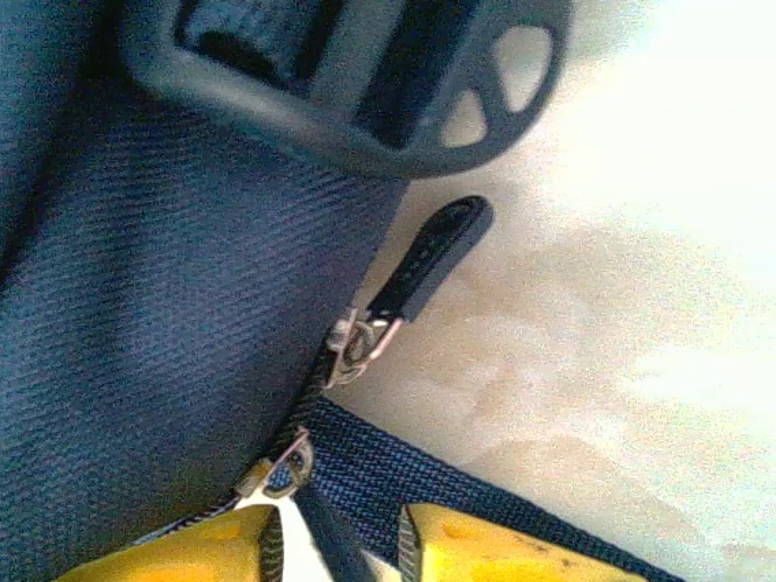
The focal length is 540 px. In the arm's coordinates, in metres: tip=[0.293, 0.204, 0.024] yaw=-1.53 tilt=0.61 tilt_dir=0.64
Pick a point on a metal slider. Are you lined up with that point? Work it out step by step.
Metal slider: at (290, 466)
Spot straight below the gripper: (356, 519)
Gap right in the image ~ -0.009 m
Gap up in the image ~ 0.011 m
Image right, in the arm's axes = (cos(yaw), sin(yaw)) = (cos(-1.53), sin(-1.53)) = (0.041, -0.999)
Image up, in the arm's axes = (-sin(yaw), cos(yaw)) = (0.999, 0.041)
Move = gap right * image right + gap up * image up = -0.009 * (0.041, -0.999) + 0.011 * (0.999, 0.041) = (0.011, 0.009) m
New position = tip + move = (0.293, 0.204) + (0.011, 0.009) = (0.304, 0.213) m
Length of the move = sqrt(0.011**2 + 0.009**2) = 0.014 m
Lined up (within 0.02 m)? 0.014 < 0.02, so yes
